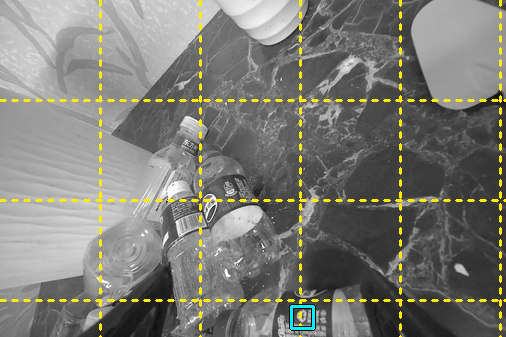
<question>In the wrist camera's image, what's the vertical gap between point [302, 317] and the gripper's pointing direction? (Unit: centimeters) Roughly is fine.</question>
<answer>down: 5 cm</answer>
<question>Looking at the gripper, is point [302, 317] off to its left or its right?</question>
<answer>right</answer>
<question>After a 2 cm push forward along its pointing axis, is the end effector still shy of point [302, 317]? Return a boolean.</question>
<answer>false</answer>
